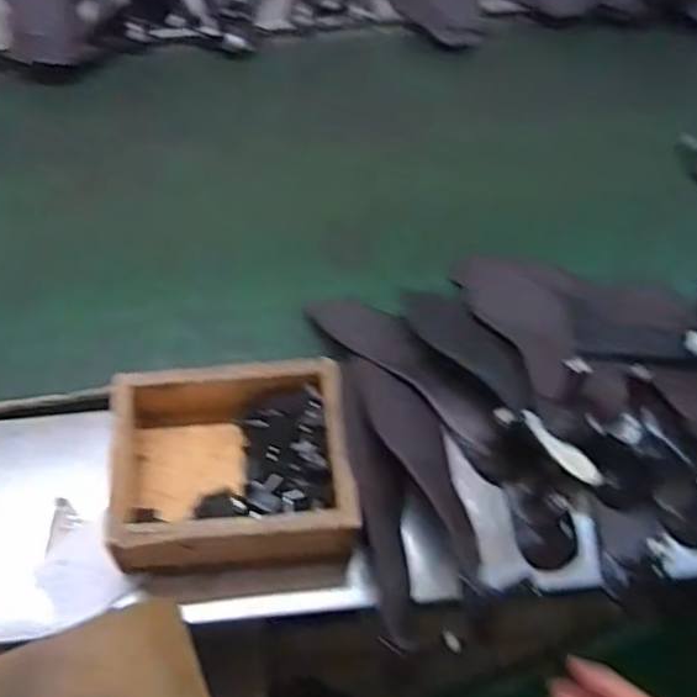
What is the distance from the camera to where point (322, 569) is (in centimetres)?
53.5

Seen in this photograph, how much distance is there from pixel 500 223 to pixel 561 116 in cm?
13.1

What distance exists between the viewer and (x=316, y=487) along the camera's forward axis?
0.520 m

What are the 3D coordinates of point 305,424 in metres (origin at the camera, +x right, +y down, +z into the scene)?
(-0.037, 0.064, 0.555)

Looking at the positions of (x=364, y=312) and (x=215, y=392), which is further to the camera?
(x=364, y=312)

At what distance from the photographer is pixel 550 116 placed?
0.807 meters

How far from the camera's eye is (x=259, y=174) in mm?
795

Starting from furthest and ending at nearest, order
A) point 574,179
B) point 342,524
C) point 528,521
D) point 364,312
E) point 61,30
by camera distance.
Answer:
point 61,30 → point 574,179 → point 364,312 → point 528,521 → point 342,524

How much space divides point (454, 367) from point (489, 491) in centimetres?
12.2

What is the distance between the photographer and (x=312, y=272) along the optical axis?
791 millimetres

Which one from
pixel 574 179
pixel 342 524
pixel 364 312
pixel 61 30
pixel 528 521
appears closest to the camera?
pixel 342 524

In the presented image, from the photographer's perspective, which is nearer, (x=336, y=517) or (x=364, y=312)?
(x=336, y=517)

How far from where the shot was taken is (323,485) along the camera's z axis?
20.41 inches

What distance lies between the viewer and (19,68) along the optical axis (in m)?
0.912

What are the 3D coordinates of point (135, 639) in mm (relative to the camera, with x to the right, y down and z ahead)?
(-143, 196, 436)

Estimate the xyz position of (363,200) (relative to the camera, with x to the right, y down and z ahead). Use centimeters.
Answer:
(1.2, -16.3, 81.1)

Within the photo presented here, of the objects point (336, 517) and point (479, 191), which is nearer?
point (336, 517)

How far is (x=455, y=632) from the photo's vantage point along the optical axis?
0.492 m

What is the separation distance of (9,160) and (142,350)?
1.173ft

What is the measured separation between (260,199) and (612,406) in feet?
1.436

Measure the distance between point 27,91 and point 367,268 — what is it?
0.514 meters

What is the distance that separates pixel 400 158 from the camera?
823 mm

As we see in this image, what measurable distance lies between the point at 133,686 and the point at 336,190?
1.867 feet
